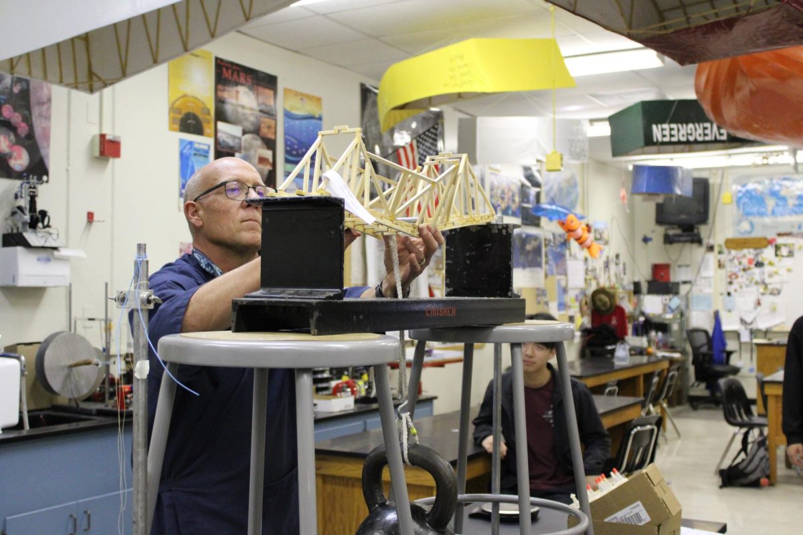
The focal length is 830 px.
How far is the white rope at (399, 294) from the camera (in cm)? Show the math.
Edge pixels: (393, 234), (404, 401)
Physical span ≈ 30.9 cm
Span in the image = √((404 - 393)² + (401 - 234)²) = 167 px
Distance = focal length × physical span / span in the image = 830 × 30.9 / 167 = 153.6 cm
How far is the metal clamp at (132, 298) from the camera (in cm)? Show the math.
Edge pixels: (111, 299), (160, 299)
Physical span ≈ 8.5 cm
Span in the image = 160 - 111 = 49 px
Distance = focal length × physical span / span in the image = 830 × 8.5 / 49 = 144.0 cm
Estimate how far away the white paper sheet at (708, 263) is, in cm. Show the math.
Edge pixels: (710, 252), (706, 277)
Physical span ≈ 40.0 cm
Span in the image = √((710 - 706)² + (277 - 252)²) = 25 px
Distance = focal length × physical span / span in the image = 830 × 40.0 / 25 = 1328.0 cm
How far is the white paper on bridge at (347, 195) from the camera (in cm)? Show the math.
Edge pixels: (325, 171), (368, 224)
Physical span ≈ 10.6 cm
Span in the image = √((368 - 325)² + (224 - 171)²) = 68 px
Distance = focal length × physical span / span in the image = 830 × 10.6 / 68 = 129.4 cm
